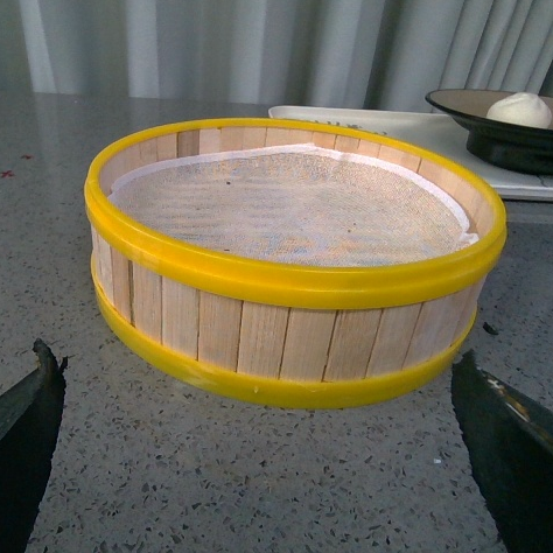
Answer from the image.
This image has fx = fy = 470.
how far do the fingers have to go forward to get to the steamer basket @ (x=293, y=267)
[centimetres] 7.1 centimetres.
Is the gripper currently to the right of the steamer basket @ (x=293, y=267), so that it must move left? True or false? False.
